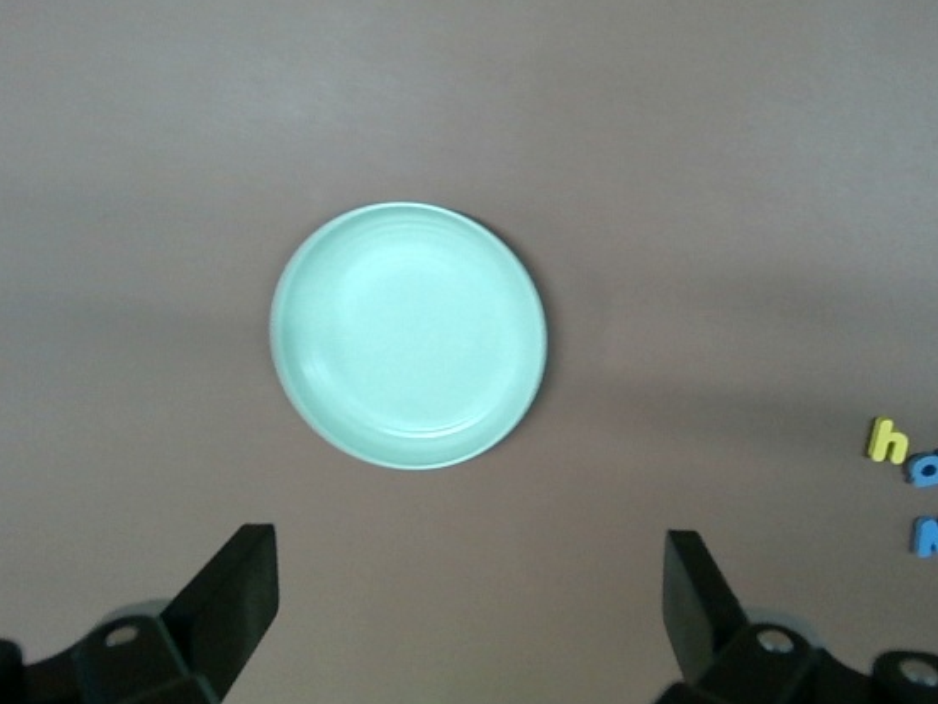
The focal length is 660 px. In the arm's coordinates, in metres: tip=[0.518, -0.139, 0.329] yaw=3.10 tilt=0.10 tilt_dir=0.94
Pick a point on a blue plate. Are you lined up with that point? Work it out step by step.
Blue plate: pixel (409, 326)
Spot straight below the gripper: (524, 323)
Error right in the image: about -0.087 m
Error up in the image: about -0.004 m
Image right, in the arm's axes = (cos(yaw), sin(yaw)) = (cos(3.10), sin(3.10)) = (-0.999, 0.042)
Image up, in the arm's axes = (-sin(yaw), cos(yaw)) = (-0.042, -0.999)
Move = error right * image right + error up * image up = -0.087 * (-0.999, 0.042) + (-0.004) * (-0.042, -0.999) = (0.087, 0.000) m
New position = tip + move = (0.518, -0.139) + (0.087, 0.000) = (0.605, -0.139) m
Length of the move = sqrt(0.087^2 + 0.000^2) = 0.087 m
Lined up (within 0.02 m)? 0.087 >= 0.02, so no
